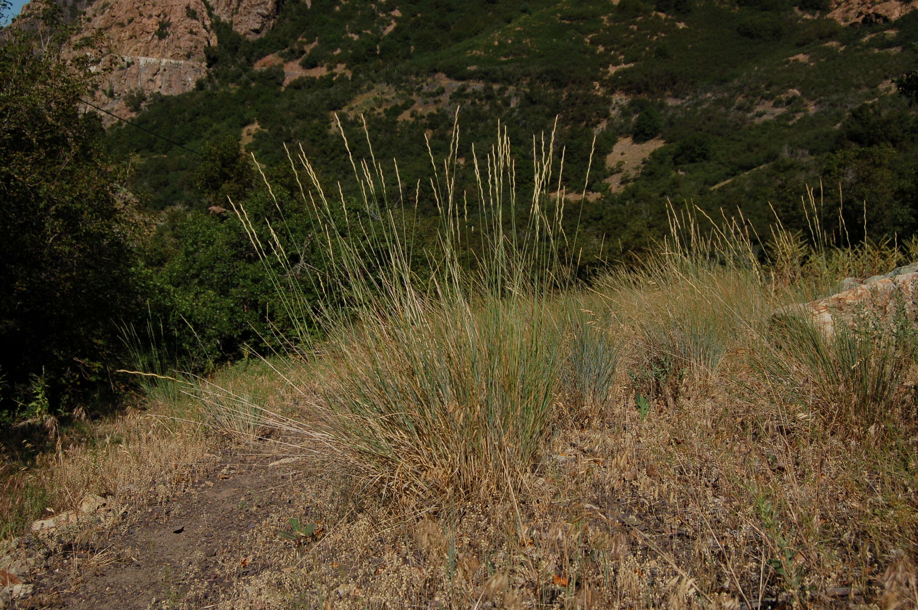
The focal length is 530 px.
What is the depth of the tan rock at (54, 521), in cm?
278.9
